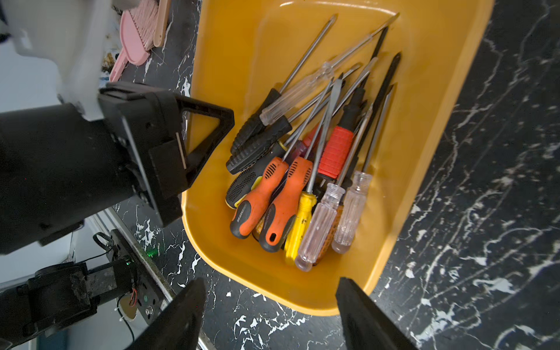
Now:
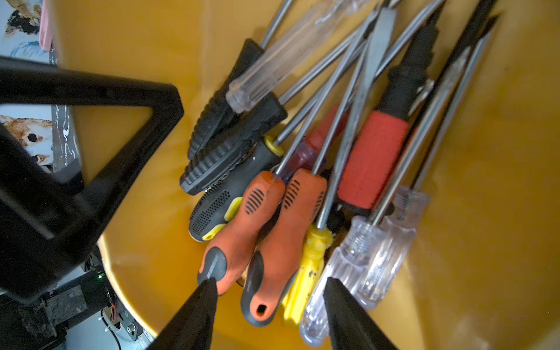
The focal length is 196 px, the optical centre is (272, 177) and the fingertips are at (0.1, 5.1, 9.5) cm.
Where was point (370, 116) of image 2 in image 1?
[334, 128]
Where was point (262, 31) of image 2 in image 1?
[280, 84]
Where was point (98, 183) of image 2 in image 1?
[192, 155]
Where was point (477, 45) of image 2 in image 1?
[386, 97]
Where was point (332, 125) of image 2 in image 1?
[313, 137]
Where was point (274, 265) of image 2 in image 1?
[282, 208]
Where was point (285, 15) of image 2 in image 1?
[293, 78]
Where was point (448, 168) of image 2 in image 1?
[378, 162]
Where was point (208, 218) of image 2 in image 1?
[241, 188]
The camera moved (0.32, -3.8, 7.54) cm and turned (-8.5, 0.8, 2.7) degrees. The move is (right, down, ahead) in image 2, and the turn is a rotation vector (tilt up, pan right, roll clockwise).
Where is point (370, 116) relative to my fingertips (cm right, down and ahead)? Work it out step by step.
Match in image 1: (334, 128)
Lens distortion: small
Without the rotation = (334, 128) rotated by (8.5, -0.8, -2.7) degrees = (331, 93)
Parallax in x = 331 - 370 = -39 px
Pixels from centre = 331 - 272 = 59 px
Depth = (focal length × move right - pixels from centre × move ahead) / parallax = (196 × 0.32 - 59 × 7.54) / (-39) = (62.72 - 444.86) / (-39) = -382.14 / (-39) = 9.8 cm
Right of the camera = (x - centre x) × depth / focal length = (370 - 272) × 9.8 / 196 = 4.9 cm
Down from the camera = (y - centre y) × depth / focal length = (116 - 177) × 9.8 / 196 = -3.1 cm
Offset = (right, down, depth) - fingertips = (4.9, -3.1, 9.8) - (0.1, 5.1, 9.5) = (4.8, -8.2, 0.3) cm
If I closed now, would that point be between the fingertips? no
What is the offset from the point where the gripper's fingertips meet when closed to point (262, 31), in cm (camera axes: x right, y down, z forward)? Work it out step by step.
Match in image 1: (280, 84)
Lens distortion: small, but non-square pixels can throw off triangulation
Estimated depth ≈ 10.4 cm
Right of the camera ≈ -0.5 cm
Down from the camera ≈ -7.2 cm
Offset = (right, down, depth) - fingertips = (-0.5, -7.2, 10.4) - (0.1, 5.1, 9.5) = (-0.6, -12.3, 0.9) cm
If I closed now, would that point be between the fingertips? no
